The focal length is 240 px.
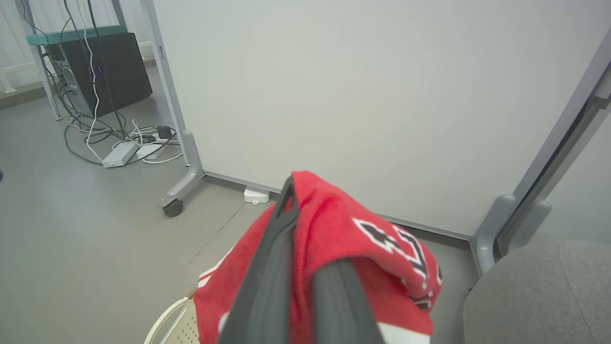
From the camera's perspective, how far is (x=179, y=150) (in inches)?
45.18

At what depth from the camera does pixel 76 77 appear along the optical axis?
4.076 feet

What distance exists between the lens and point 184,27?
23.19 inches

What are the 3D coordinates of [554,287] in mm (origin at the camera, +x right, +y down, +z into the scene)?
(314, 148, 269)

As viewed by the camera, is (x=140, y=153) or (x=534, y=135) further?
(x=140, y=153)

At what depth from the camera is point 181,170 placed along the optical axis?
39.93 inches

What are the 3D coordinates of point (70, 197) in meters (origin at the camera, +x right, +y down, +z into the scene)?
(-0.904, 0.107, 0.857)

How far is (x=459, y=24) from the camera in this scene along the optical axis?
0.405 meters

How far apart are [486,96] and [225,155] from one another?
2.382 ft

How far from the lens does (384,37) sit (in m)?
0.456

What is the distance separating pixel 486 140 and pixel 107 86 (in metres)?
1.932

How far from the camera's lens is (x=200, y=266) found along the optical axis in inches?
25.09

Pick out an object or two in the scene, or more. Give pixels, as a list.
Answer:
- red cloth (363,239)

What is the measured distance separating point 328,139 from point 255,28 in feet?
1.038

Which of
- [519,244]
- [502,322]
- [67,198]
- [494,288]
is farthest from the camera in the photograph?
[67,198]

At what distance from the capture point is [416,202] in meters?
0.637

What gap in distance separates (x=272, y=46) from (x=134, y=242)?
69.9cm

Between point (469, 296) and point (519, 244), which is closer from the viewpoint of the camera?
point (469, 296)
